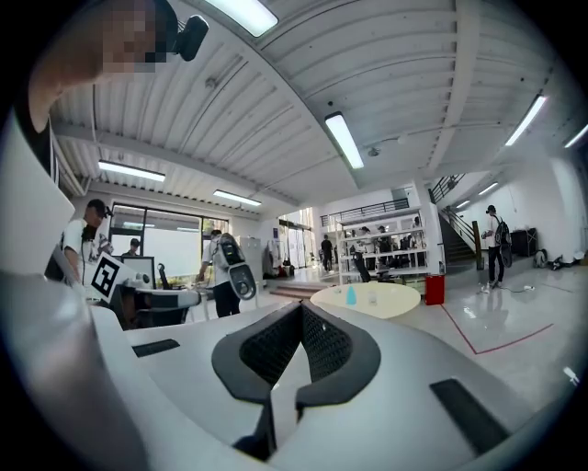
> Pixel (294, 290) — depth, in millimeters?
Looks like 4064 mm.
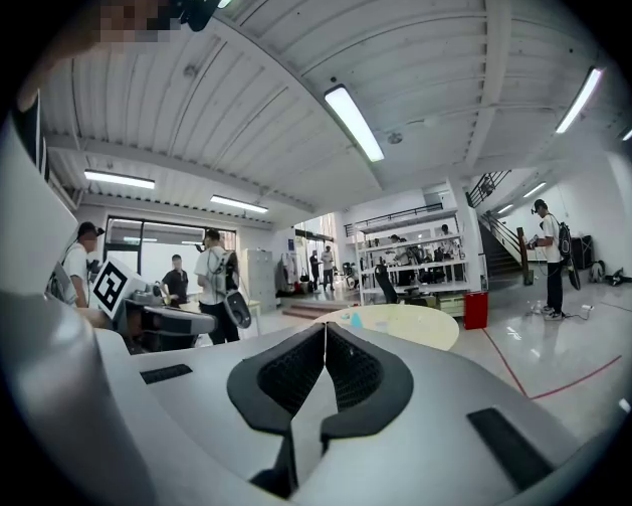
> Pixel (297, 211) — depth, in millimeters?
Looks like 4449 mm.
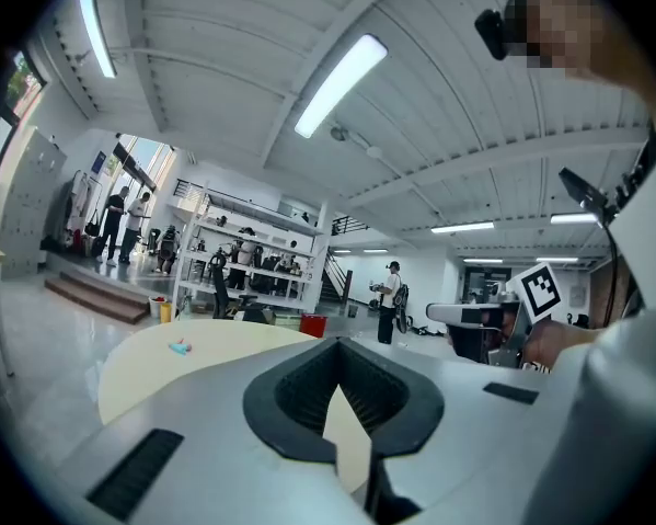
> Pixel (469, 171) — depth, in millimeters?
Looks like 1463 mm.
